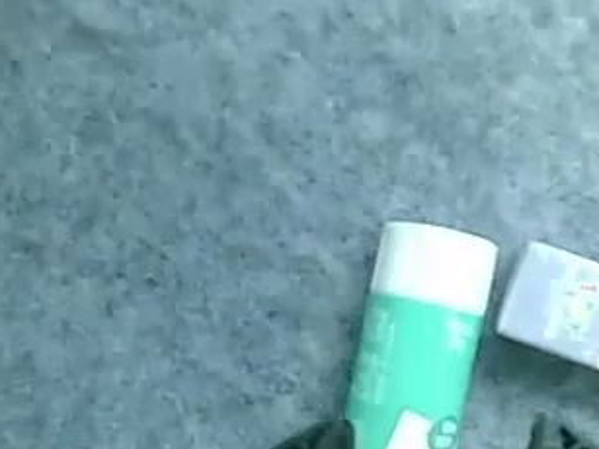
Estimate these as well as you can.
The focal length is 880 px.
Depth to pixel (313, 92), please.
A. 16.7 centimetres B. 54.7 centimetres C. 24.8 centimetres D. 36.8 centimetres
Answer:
A.
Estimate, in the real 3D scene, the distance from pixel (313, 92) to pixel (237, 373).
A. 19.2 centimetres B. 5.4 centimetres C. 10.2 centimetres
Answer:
B.
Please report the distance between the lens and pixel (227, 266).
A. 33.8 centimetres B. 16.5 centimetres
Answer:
B.
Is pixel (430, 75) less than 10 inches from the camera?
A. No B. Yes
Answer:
B.
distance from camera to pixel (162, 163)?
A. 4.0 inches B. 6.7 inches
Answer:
B.
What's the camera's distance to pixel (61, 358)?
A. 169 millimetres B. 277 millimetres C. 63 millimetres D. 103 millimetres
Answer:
A.
